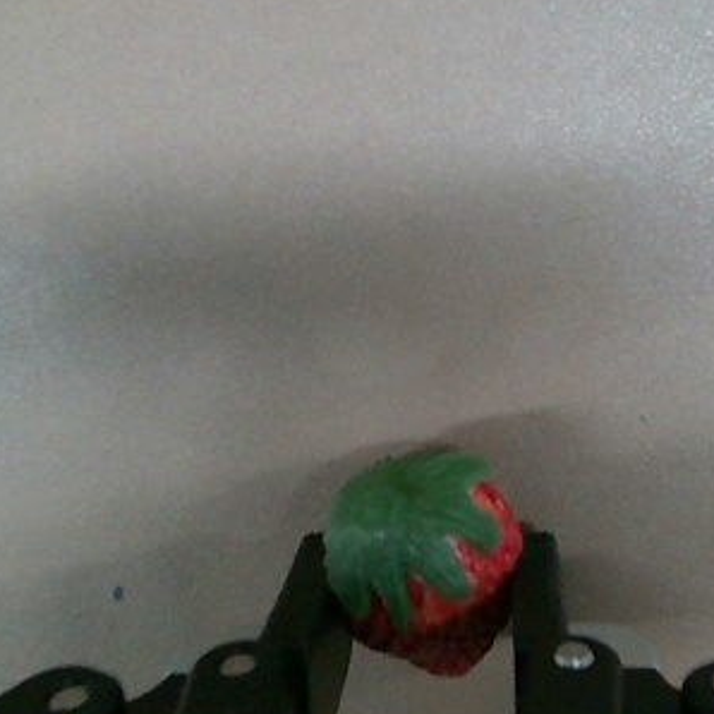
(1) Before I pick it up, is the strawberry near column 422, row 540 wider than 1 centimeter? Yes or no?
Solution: yes
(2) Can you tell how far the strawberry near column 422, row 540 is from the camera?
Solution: 14.1 centimeters.
